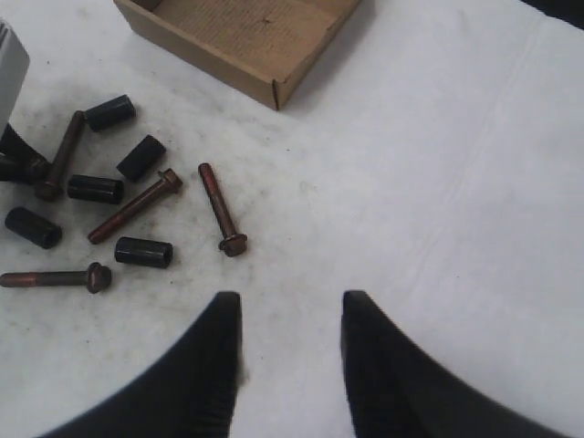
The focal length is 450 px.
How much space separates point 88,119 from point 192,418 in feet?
1.053

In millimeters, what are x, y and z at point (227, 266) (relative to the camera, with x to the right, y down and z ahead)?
(-45, 48, 315)

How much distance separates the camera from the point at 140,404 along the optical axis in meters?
0.068

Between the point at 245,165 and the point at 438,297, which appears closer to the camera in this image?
the point at 438,297

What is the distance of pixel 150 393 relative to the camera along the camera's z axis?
2.81 inches

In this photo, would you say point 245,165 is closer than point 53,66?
Yes

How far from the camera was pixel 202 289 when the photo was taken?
31.0cm

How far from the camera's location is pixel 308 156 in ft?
1.125

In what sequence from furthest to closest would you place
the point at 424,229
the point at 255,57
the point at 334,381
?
the point at 255,57 > the point at 424,229 > the point at 334,381

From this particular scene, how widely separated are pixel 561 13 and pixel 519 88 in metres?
0.089

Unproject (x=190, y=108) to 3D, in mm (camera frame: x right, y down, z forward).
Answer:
(-81, -72, 359)

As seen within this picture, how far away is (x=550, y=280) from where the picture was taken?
30.9 centimetres

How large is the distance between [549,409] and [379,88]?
25.1cm

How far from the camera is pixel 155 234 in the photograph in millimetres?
324

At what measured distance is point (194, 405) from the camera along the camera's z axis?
0.068 metres

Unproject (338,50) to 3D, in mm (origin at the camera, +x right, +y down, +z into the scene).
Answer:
(38, -123, 375)

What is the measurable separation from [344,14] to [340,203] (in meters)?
0.149

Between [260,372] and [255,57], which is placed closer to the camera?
[260,372]

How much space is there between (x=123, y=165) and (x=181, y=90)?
0.081 metres

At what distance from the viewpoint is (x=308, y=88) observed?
0.363 m

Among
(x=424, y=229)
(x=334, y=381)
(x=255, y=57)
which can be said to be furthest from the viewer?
(x=255, y=57)

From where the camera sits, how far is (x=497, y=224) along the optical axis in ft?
1.059

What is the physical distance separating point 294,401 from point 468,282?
0.141 meters
